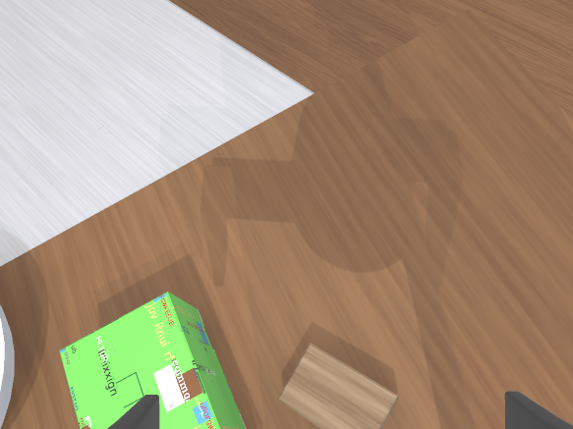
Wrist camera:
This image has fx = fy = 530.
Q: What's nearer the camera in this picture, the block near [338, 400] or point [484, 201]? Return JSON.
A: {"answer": "block near [338, 400]"}
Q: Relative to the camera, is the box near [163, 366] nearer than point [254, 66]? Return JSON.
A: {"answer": true}
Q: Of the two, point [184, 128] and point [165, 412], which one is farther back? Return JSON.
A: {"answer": "point [184, 128]"}
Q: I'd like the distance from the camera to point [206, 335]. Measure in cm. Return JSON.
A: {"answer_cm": 24.5}
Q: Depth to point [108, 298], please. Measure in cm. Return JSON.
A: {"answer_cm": 26.7}
